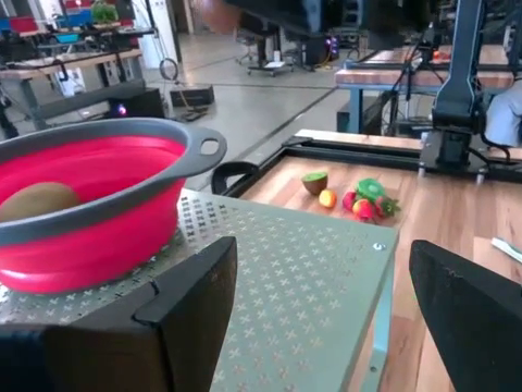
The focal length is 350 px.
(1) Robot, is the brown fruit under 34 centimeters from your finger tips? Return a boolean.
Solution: True
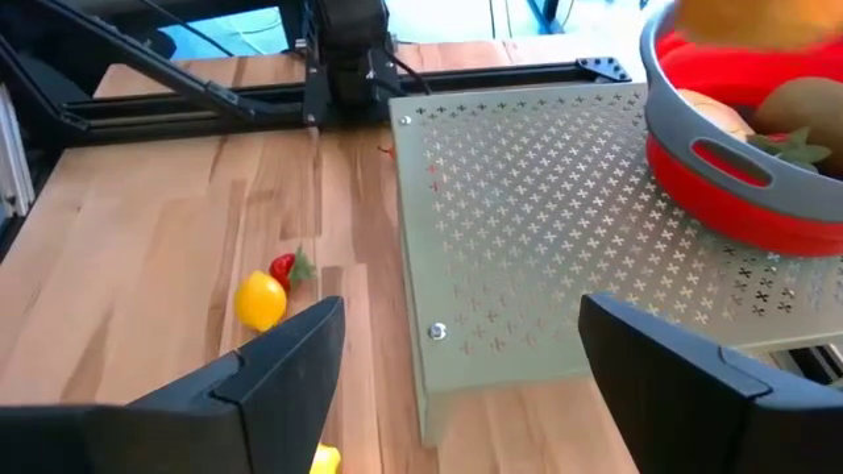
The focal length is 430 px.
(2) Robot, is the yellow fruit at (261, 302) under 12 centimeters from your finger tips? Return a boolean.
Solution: False
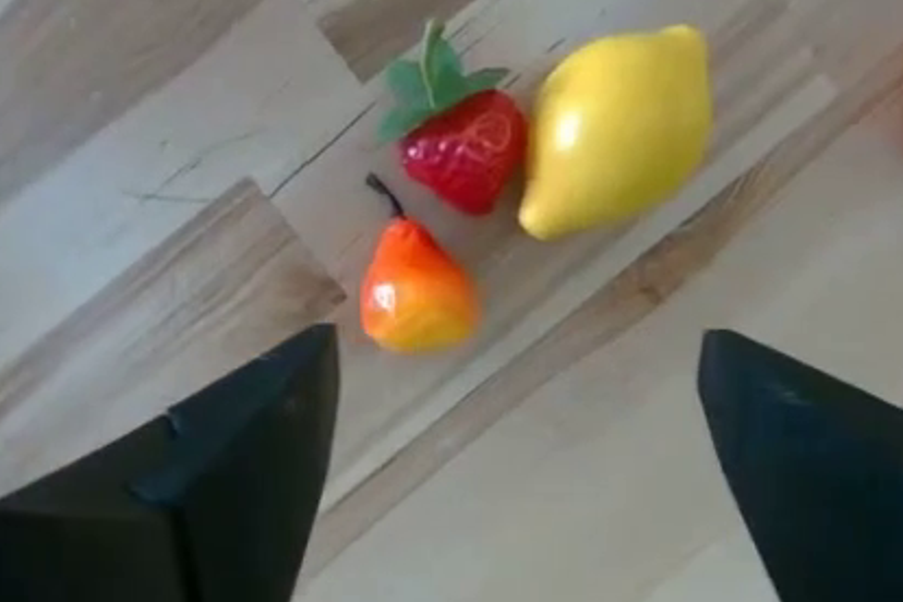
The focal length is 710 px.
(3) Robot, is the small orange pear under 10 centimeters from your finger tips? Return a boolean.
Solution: True
